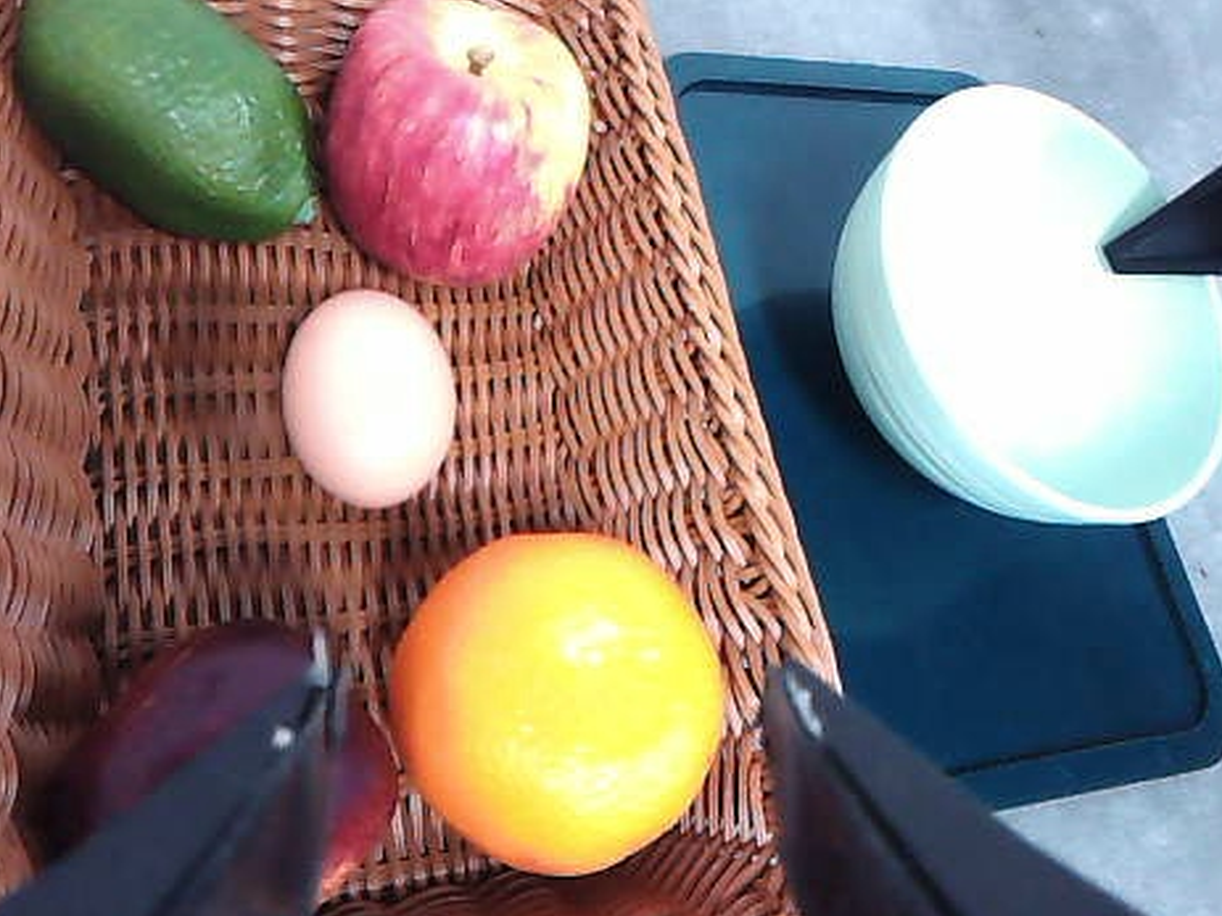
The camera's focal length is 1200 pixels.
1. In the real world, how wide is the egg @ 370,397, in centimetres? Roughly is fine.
The egg @ 370,397 is approximately 4 cm in width.
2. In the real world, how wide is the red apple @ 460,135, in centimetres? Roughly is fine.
The red apple @ 460,135 is approximately 7 cm in width.
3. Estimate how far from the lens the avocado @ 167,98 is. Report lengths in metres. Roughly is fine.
The camera sees the avocado @ 167,98 at a depth of 0.30 m.
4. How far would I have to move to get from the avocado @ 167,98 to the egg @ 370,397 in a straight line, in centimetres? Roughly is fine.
The distance of the avocado @ 167,98 from the egg @ 370,397 is about 9 cm.
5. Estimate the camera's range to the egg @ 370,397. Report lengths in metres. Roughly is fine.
In this image, the depth of the egg @ 370,397 is roughly 0.30 m.
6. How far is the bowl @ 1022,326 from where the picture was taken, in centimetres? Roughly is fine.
The bowl @ 1022,326 lies at roughly 41 cm from the camera.
